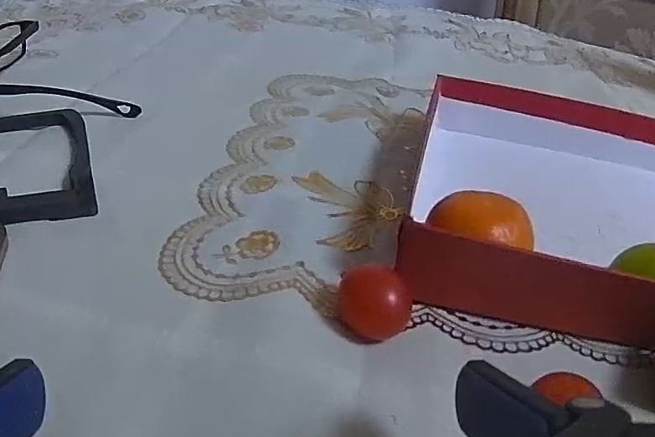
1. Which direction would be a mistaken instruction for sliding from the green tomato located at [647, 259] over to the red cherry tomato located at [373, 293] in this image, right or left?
right
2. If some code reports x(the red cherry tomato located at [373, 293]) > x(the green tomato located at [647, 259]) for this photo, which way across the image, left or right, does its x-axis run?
left
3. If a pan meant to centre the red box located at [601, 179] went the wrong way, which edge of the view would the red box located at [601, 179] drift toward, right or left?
right
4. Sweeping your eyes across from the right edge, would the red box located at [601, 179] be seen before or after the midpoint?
before
